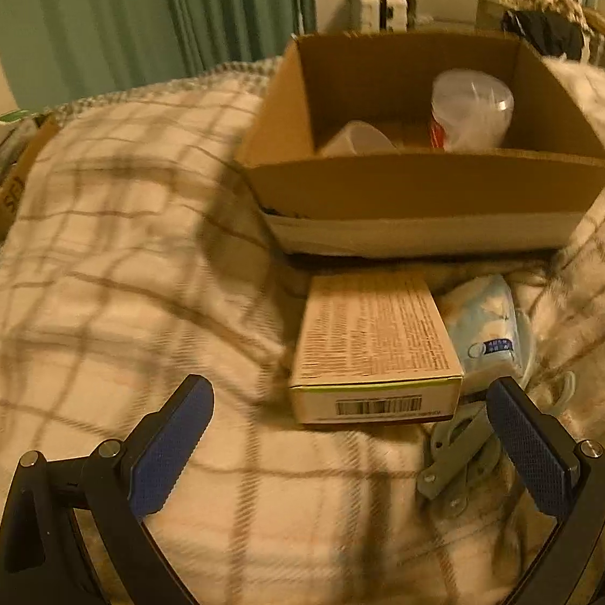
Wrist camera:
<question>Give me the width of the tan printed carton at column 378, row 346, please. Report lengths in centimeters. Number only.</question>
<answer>7.4</answer>
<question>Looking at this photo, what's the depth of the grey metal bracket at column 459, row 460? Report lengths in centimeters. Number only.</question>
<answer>14.3</answer>
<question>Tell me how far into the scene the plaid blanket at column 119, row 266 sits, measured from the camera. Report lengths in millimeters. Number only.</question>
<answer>157</answer>
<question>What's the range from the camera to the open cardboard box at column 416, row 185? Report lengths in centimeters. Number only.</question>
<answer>16.3</answer>
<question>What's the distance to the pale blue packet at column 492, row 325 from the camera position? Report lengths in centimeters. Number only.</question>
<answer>16.9</answer>
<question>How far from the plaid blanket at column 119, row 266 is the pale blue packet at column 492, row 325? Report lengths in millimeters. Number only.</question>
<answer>212</answer>
